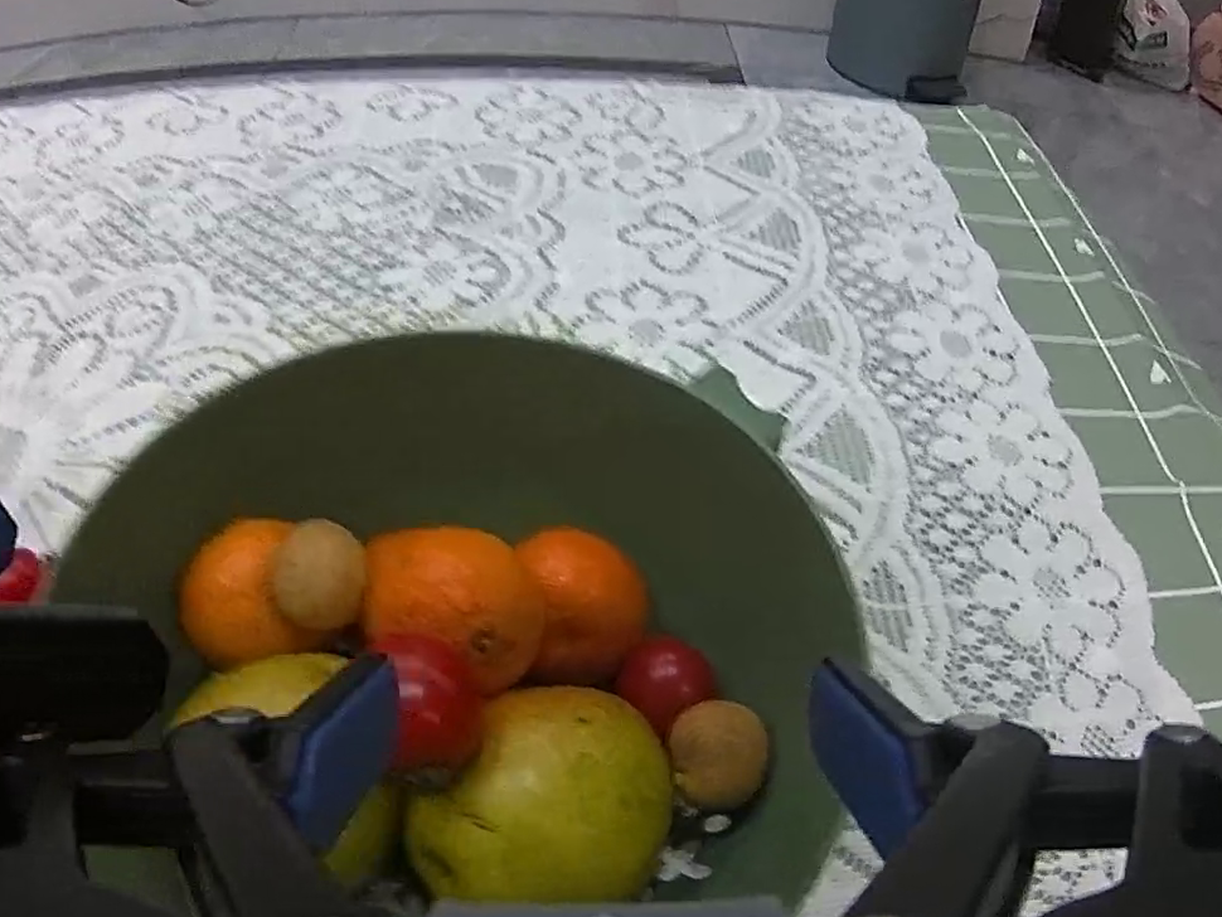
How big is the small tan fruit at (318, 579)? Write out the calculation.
Real span: about 2.8 cm
Edge pixels: (318, 519), (318, 631)
Span in the image = 631 - 519 = 112 px
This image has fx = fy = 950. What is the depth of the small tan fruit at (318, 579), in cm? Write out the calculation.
Depth = focal length * real span / span in the image = 950 * 2.8 / 112 = 23.8 cm
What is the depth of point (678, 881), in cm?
23.3
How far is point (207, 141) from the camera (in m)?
0.492
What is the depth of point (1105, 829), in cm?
7.6
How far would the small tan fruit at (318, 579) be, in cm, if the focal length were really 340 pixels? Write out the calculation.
Depth = focal length * real span / span in the image = 340 * 2.8 / 112 = 8.5 cm
